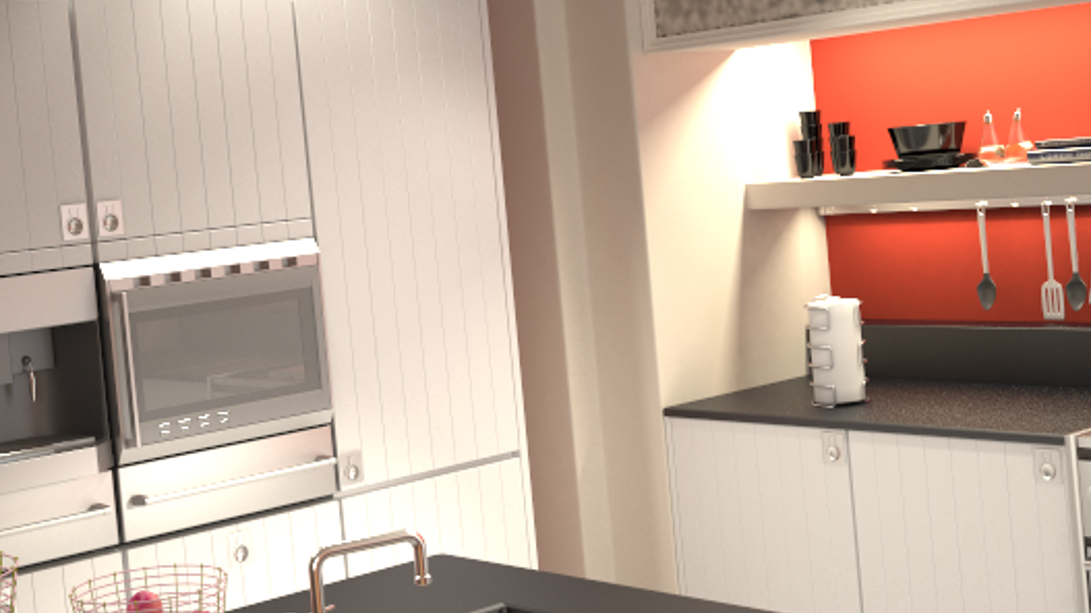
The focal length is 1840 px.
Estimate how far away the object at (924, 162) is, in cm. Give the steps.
Edges: (881, 165), (978, 159)
Real size ~ 29.0 cm
Size in the image = sqrt((978 - 881)**2 + (165 - 159)**2) = 97 px
Depth = focal length * real size / size in the image = 1840 * 29.0 / 97 = 550.1 cm
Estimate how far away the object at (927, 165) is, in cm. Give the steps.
Edges: (883, 166), (963, 163)
Real size ~ 23.8 cm
Size in the image = sqrt((963 - 883)**2 + (166 - 163)**2) = 80 px
Depth = focal length * real size / size in the image = 1840 * 23.8 / 80 = 547.4 cm
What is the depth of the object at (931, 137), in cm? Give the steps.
Edges: (892, 143), (964, 136)
Real size ~ 21.7 cm
Size in the image = sqrt((964 - 892)**2 + (143 - 136)**2) = 72 px
Depth = focal length * real size / size in the image = 1840 * 21.7 / 72 = 554.6 cm
